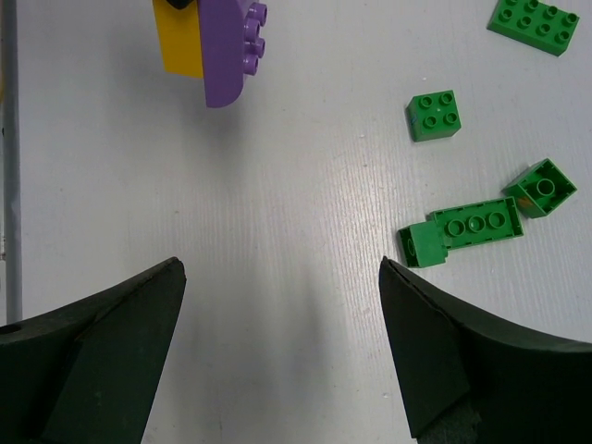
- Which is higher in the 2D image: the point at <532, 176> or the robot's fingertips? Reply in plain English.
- In the 2D image, the point at <532, 176> appears higher than the robot's fingertips.
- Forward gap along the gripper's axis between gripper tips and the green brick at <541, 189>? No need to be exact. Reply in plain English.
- Measured along the approach axis, the fingertips are short of the green brick at <541, 189> by 12 cm.
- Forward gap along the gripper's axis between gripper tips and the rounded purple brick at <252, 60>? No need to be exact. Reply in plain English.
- Measured along the approach axis, the fingertips are short of the rounded purple brick at <252, 60> by 8 cm.
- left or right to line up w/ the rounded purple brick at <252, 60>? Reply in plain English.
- The rounded purple brick at <252, 60> is positioned to the gripper's left.
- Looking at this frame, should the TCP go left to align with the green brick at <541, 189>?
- no
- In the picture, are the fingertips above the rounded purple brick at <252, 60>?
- No.
